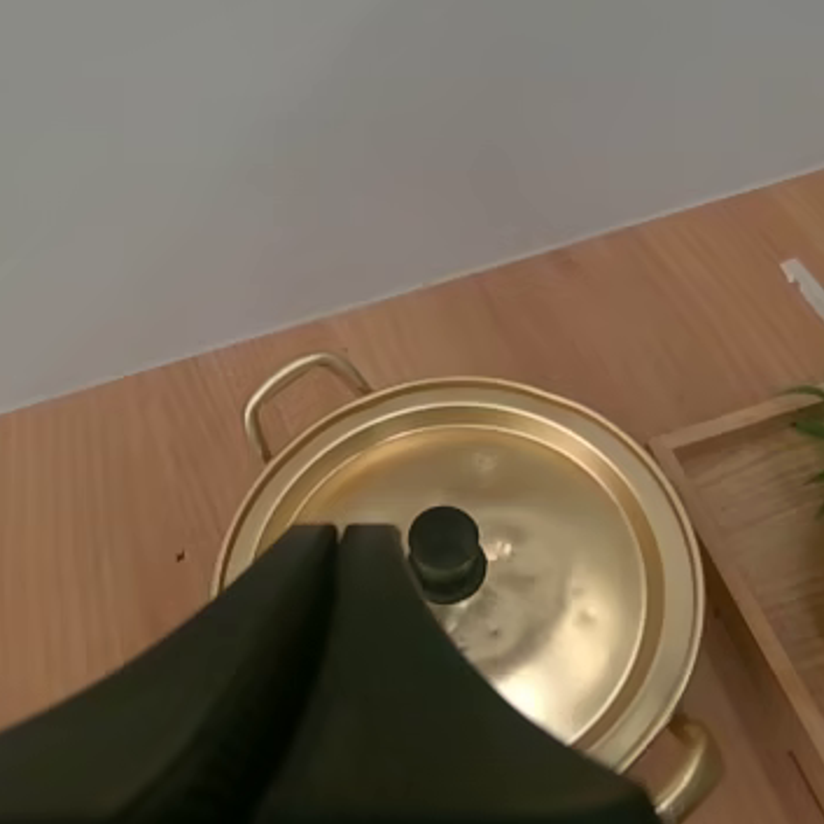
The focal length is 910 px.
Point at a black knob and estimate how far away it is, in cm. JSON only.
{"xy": [447, 554], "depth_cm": 29.3}
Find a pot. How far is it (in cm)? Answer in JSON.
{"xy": [580, 624], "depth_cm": 30.1}
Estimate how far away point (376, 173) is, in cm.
43.9
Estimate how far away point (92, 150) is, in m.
0.380
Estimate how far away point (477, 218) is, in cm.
48.2
